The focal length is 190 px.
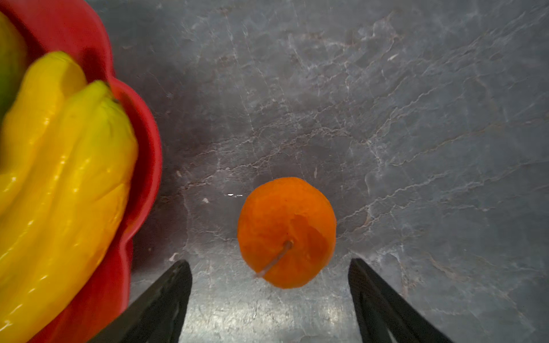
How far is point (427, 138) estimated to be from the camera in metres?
0.14

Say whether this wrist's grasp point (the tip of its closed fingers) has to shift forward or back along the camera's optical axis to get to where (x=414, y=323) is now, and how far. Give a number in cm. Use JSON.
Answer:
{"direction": "back", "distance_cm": 3.7}

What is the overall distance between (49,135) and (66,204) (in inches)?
1.87

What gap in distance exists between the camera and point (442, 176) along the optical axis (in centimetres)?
13.4

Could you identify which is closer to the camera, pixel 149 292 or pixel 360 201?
pixel 149 292

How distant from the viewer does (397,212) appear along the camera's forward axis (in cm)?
13.5

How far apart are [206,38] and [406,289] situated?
0.23 meters

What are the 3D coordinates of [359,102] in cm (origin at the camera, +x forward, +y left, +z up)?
(14.4, -6.7, 4.3)

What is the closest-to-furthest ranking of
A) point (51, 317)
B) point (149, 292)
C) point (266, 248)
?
1. point (149, 292)
2. point (266, 248)
3. point (51, 317)

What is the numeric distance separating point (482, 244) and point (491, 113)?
85 mm

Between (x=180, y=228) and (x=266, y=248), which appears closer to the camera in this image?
(x=266, y=248)

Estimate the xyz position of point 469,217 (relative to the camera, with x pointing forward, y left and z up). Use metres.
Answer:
(0.130, -0.136, -0.035)

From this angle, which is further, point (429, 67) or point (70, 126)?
point (429, 67)

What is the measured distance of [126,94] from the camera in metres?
0.11

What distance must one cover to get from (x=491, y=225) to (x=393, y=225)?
63 mm

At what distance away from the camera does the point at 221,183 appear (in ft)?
0.48

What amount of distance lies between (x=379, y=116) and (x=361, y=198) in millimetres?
58

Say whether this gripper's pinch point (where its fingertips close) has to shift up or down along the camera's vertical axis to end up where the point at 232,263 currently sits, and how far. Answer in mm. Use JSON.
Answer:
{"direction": "down", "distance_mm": 19}

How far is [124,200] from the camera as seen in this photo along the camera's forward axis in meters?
0.12

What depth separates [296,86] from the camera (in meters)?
0.15

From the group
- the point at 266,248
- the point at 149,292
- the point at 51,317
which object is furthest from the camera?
the point at 51,317

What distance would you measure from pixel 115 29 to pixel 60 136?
0.353 ft

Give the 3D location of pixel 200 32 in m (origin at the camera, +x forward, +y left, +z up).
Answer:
(0.160, 0.058, 0.103)

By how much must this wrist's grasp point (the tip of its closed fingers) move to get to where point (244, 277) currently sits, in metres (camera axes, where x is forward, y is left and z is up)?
(0.046, 0.018, -0.027)

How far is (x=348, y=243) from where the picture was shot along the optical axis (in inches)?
5.35

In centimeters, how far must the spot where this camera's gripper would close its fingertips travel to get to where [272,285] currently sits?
5.4

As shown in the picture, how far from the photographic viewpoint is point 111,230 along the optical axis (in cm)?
12.4
